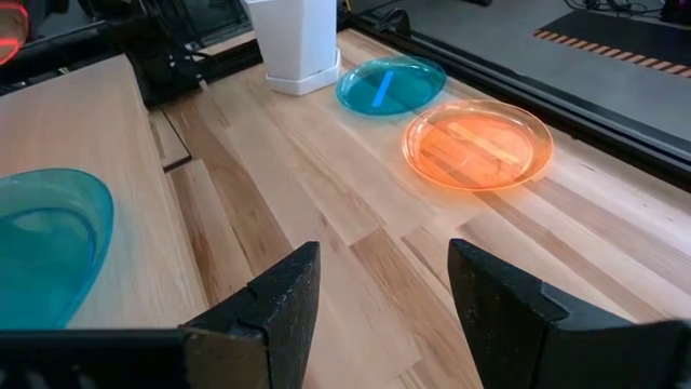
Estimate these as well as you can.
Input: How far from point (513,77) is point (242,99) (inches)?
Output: 80.0
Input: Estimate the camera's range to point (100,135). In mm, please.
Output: 250
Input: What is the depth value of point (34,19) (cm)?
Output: 28.9
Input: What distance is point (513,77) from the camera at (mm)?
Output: 2140
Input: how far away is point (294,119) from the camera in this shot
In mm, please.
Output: 505
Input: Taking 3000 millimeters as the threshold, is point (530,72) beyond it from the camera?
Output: No.
